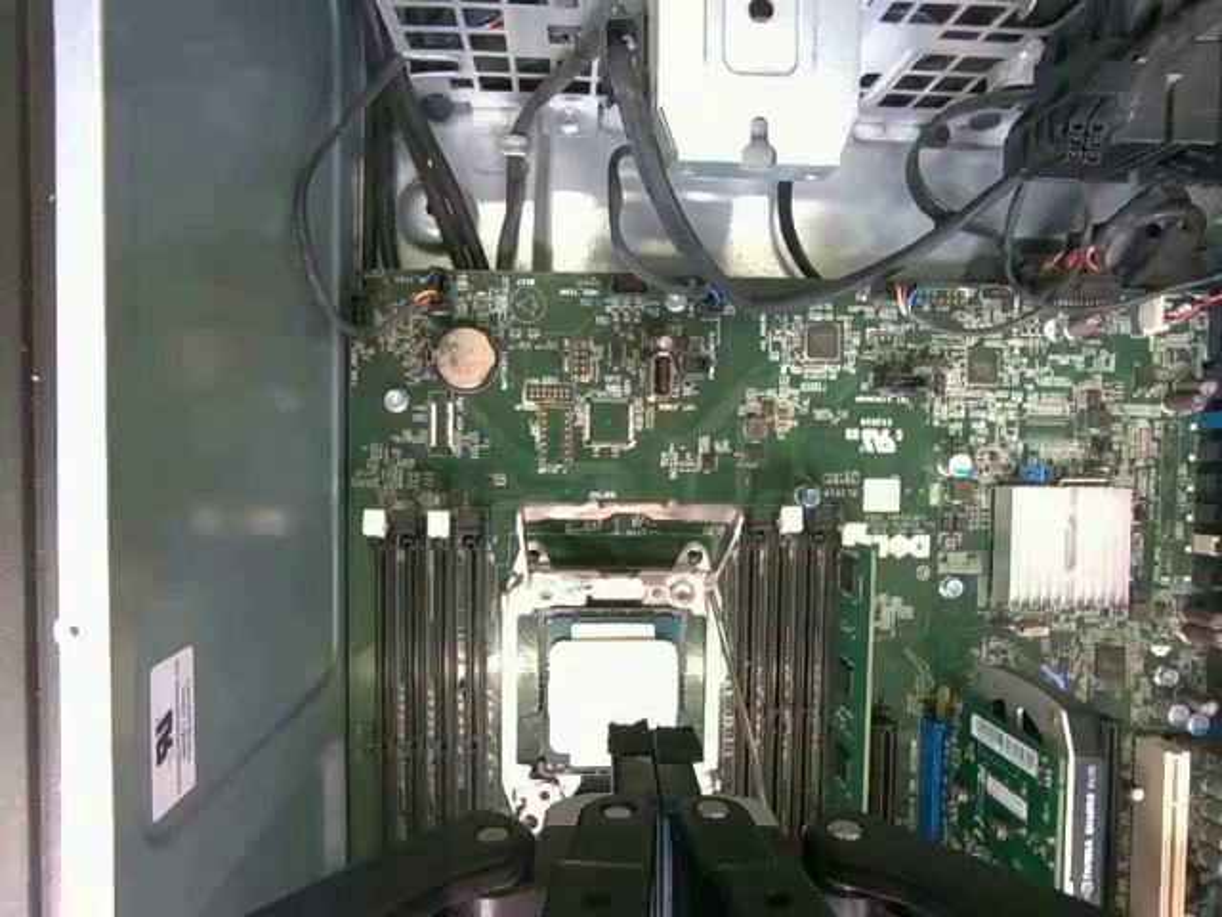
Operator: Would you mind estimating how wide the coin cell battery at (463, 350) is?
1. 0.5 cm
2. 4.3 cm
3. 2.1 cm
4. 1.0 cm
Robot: 3
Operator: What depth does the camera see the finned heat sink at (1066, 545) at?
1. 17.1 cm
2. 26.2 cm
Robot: 2
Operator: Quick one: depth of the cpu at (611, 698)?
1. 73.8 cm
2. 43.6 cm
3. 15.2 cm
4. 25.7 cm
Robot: 4
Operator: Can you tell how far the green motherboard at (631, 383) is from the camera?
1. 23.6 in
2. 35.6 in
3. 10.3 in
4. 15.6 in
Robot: 3
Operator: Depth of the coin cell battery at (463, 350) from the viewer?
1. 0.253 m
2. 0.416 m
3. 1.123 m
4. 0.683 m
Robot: 1
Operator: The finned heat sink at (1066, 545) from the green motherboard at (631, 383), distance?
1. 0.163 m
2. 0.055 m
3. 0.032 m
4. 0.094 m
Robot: 1
